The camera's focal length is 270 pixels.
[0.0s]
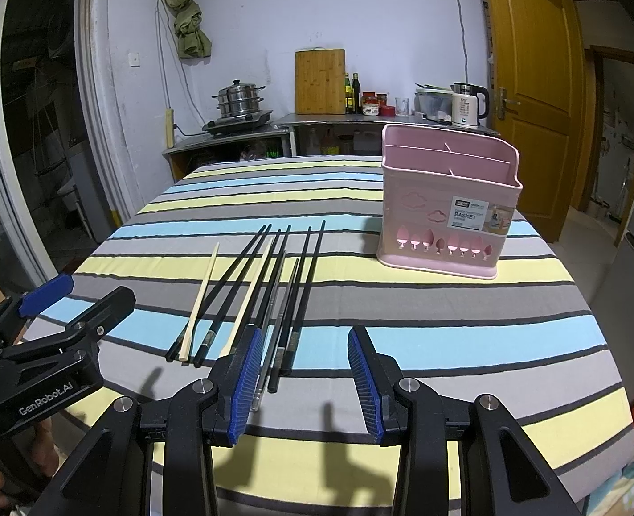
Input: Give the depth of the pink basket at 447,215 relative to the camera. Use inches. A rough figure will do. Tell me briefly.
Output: It's 10 inches away.
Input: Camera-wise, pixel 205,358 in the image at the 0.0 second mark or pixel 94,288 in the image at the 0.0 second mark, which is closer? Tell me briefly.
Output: The nearer one is pixel 205,358 in the image at the 0.0 second mark.
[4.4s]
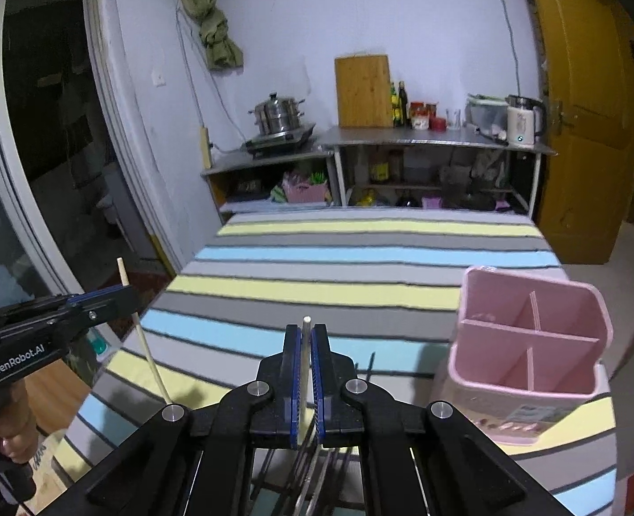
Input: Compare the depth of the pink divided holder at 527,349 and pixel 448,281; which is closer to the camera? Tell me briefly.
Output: The closer one is the pink divided holder at 527,349.
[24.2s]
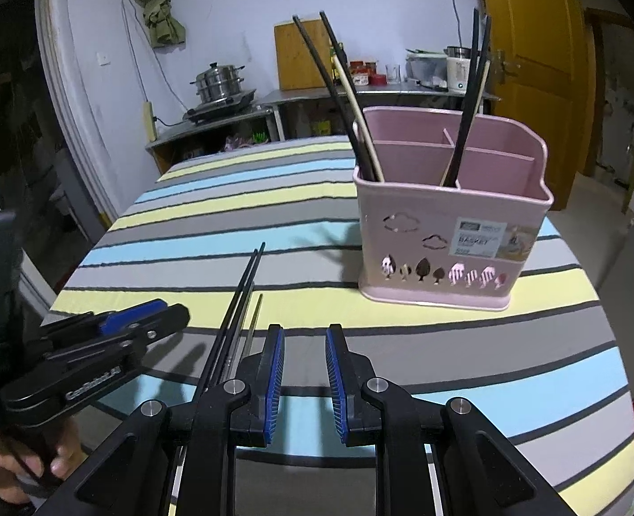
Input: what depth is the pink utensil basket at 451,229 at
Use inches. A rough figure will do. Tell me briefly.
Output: It's 7 inches away.
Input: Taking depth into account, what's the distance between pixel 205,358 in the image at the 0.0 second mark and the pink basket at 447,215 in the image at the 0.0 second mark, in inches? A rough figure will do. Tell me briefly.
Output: 10 inches
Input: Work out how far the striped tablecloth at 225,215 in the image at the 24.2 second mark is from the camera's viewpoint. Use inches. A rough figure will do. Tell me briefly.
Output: It's about 15 inches away.
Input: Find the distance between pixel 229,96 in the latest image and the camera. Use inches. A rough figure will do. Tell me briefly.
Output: It's roughly 46 inches from the lens.
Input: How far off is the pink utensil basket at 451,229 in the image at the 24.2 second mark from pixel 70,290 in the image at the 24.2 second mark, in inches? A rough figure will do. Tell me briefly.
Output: Around 20 inches, point to point.
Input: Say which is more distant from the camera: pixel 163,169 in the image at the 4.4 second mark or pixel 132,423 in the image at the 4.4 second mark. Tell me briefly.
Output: That would be pixel 163,169 in the image at the 4.4 second mark.
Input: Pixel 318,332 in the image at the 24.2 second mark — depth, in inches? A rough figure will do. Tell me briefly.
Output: It's roughly 8 inches from the lens.
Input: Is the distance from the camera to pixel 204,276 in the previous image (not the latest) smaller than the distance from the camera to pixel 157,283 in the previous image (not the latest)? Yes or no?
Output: Yes
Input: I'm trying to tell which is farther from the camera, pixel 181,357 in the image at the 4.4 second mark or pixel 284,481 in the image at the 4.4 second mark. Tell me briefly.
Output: Pixel 181,357 in the image at the 4.4 second mark is deeper.
